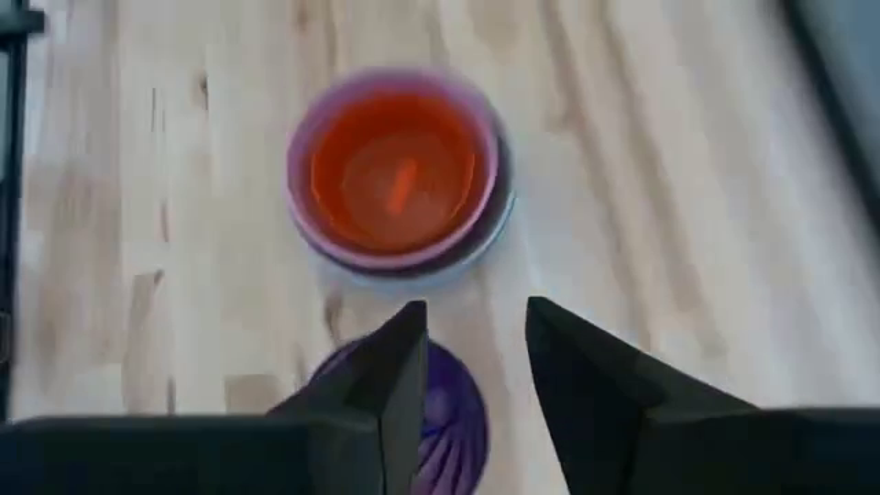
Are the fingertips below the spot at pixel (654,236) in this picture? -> Yes.
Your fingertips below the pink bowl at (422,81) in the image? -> Yes.
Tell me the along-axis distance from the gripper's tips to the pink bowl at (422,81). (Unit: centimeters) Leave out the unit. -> 25
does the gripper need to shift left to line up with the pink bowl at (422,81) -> Yes.
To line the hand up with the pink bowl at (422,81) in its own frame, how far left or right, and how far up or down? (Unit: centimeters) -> left by 2, up by 5
